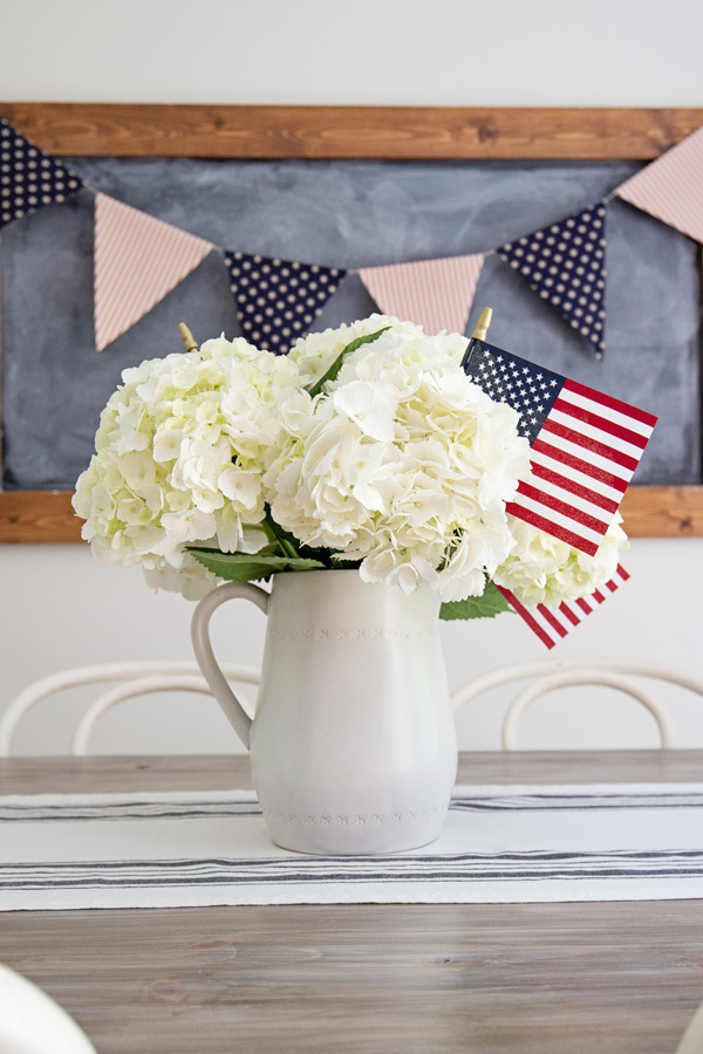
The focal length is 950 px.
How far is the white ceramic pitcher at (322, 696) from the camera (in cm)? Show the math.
Opposite edges: (323, 571), (323, 855)
Actual span ≈ 20.3 cm
Apparent span = 855 - 571 = 284 px
Depth = focal length * actual span / apparent span = 950 * 20.3 / 284 = 67.9 cm
